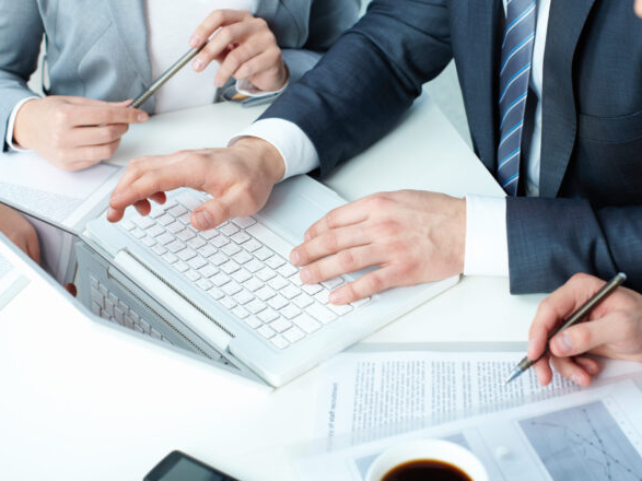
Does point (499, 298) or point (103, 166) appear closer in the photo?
point (499, 298)

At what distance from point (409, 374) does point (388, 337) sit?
0.07m

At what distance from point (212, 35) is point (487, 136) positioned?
0.49 m

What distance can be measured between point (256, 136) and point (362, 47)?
0.26 m

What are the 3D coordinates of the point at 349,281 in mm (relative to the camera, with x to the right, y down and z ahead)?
(33, 48, 814)

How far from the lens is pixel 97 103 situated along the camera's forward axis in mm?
1084

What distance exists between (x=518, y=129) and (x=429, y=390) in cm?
54

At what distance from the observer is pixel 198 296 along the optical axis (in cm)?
80

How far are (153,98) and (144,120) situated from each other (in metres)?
0.14

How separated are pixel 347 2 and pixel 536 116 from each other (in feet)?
1.99

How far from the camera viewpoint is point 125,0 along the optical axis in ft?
3.75

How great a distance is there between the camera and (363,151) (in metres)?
1.10

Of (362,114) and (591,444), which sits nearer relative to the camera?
(591,444)

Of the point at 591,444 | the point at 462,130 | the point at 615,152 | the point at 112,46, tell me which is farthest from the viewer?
the point at 462,130

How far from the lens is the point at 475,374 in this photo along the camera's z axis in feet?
2.30

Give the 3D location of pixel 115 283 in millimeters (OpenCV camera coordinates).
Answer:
(-238, 50, 814)

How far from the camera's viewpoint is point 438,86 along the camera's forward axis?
2706mm

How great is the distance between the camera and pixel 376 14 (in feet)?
3.93

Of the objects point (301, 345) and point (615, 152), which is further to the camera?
point (615, 152)

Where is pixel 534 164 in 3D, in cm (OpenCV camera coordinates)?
(34, -12, 110)

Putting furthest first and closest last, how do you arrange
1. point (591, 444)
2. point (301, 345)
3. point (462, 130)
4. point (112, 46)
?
point (462, 130)
point (112, 46)
point (301, 345)
point (591, 444)

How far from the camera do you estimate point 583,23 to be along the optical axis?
85cm

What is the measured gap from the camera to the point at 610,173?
0.98 m
